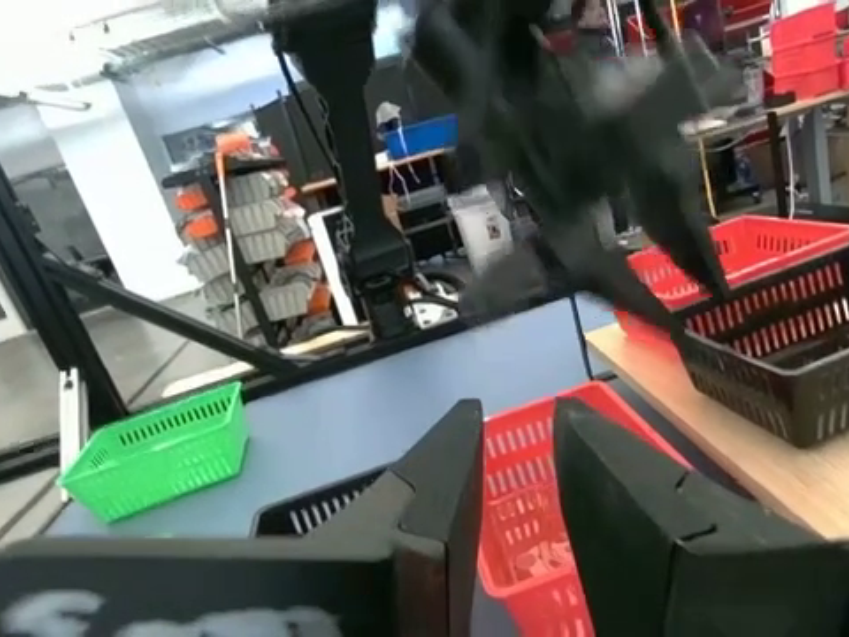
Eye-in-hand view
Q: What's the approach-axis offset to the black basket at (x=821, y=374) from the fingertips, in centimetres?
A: 14
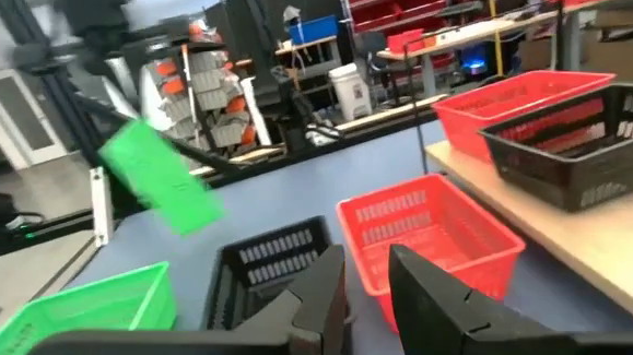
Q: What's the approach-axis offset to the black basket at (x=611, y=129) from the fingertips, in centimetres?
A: 25
